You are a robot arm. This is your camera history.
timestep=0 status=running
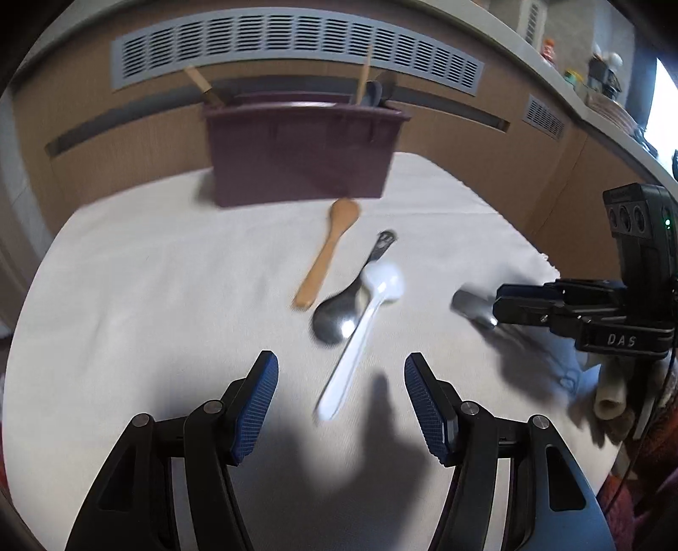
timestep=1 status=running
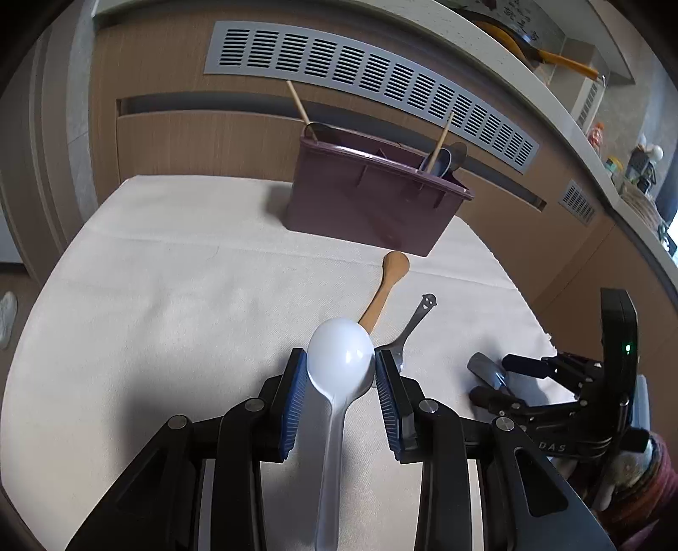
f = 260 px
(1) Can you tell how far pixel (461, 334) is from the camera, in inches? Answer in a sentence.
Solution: It's about 10 in away.
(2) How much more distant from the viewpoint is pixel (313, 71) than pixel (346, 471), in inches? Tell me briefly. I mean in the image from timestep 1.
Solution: Looks like 5 in.
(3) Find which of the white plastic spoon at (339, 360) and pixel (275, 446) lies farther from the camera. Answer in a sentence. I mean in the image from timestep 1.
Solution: The white plastic spoon at (339, 360) is the more distant one.
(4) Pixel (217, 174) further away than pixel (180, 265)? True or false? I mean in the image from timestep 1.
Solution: True.
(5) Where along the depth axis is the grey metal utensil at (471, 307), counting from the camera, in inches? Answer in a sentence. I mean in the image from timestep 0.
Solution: That's 8 in.
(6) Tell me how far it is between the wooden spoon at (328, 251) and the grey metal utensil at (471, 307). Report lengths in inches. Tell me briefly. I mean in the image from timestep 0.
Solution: ~5 in
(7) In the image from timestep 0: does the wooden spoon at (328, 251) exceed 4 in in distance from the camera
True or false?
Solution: True.
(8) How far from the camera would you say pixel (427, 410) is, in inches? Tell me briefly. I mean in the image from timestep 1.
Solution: Looks like 3 in.
